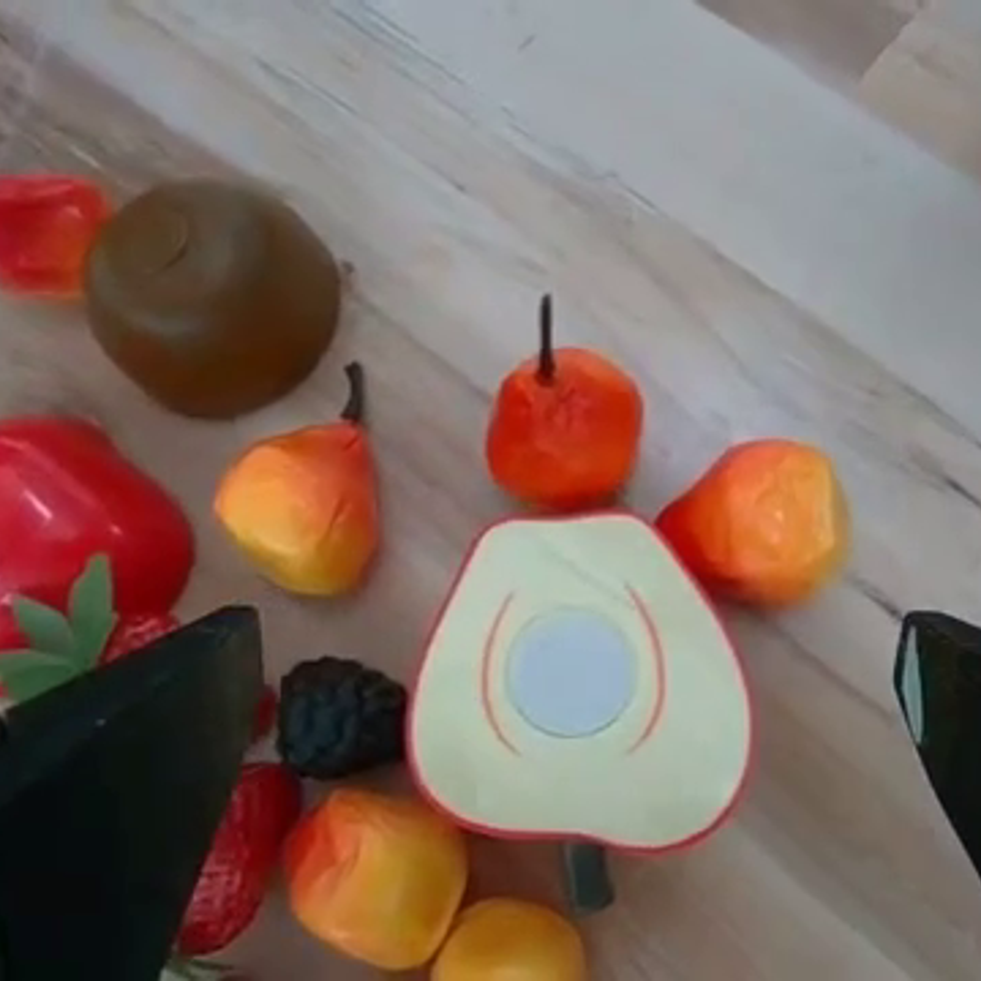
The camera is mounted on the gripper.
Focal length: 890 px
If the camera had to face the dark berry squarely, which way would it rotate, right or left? left
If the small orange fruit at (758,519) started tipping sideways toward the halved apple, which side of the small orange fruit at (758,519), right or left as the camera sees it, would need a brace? left
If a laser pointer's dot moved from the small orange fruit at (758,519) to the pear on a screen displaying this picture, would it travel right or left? left
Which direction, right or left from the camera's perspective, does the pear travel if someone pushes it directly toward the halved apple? right
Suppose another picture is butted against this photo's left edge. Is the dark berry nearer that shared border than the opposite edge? yes
